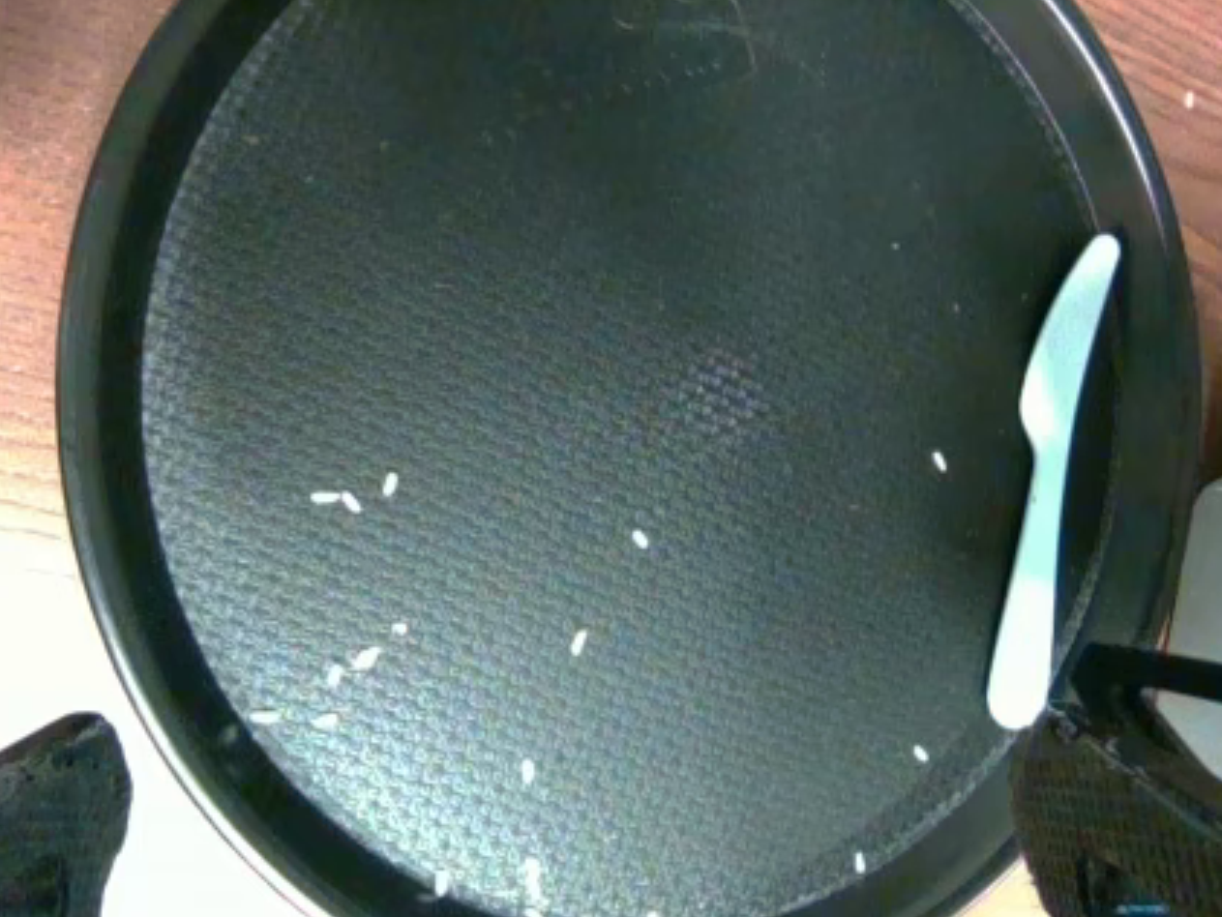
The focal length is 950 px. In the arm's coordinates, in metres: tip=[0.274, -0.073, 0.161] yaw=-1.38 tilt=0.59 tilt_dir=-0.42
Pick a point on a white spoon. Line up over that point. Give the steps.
White spoon: pixel (1066, 340)
Going straight down, the gripper lands at: (344, 561)
Offset right in the picture ≈ 0.246 m
Offset up in the picture ≈ 0.070 m
Picture right, in the arm's axes = (cos(yaw), sin(yaw)) = (cos(-1.38), sin(-1.38)) = (0.190, -0.982)
Picture up, in the arm's axes = (-sin(yaw), cos(yaw)) = (0.982, 0.190)
Move = offset right * picture right + offset up * picture up = 0.246 * (0.190, -0.982) + 0.070 * (0.982, 0.190) = (0.115, -0.228) m
Goal = tip + move = (0.274, -0.073) + (0.115, -0.228) = (0.389, -0.301) m
Distance to move = sqrt(0.115^2 + (-0.228)^2) = 0.255 m
Lined up before moving (within 0.02 m)? 0.255 >= 0.02, so no
